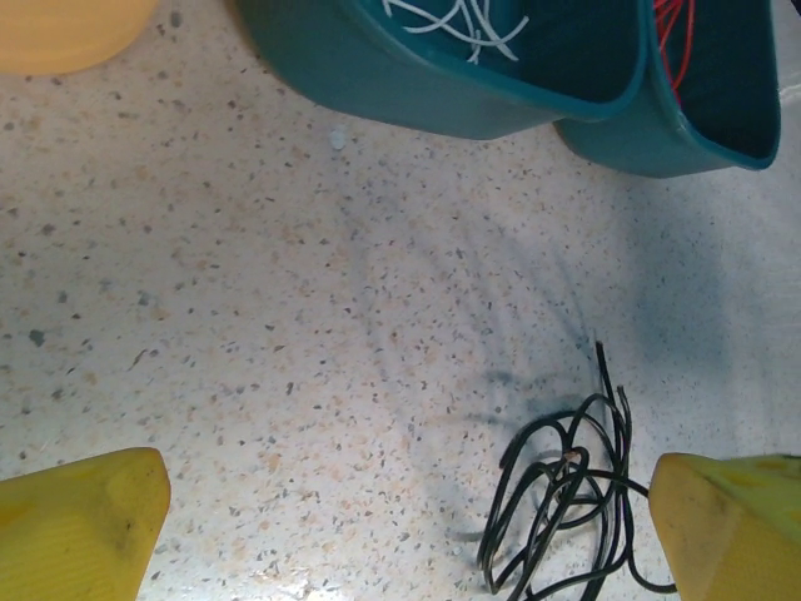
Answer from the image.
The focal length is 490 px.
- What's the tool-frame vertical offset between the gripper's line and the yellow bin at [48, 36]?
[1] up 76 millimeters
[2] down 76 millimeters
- 1
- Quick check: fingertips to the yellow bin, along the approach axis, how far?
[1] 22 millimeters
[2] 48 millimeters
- 2
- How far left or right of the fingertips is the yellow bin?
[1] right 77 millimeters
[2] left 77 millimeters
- 2
